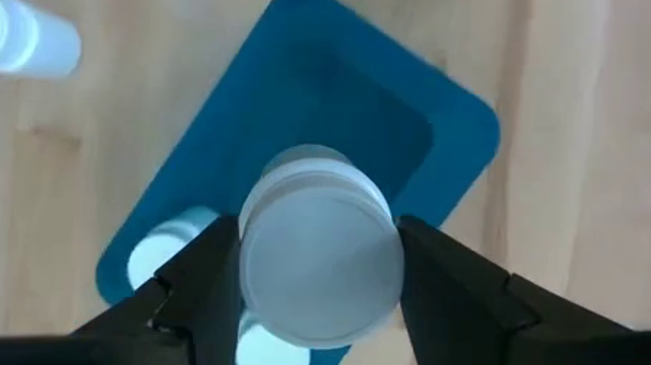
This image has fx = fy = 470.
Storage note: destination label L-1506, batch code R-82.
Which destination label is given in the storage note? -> The destination label is L-1506.
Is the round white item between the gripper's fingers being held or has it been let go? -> It appears to be held, with a black finger on each side of it.
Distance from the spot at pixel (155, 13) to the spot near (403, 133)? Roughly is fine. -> 17 cm
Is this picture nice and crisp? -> No, it looks rather soft and blurry, with little fine detail.
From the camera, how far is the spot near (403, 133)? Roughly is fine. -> 29 cm
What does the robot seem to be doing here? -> It seems to be picking up or placing a white cylindrical container over a blue tray or mat.
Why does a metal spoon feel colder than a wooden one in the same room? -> Metal conducts heat away from your hand faster than wood does, so it feels colder even at the same temperature.
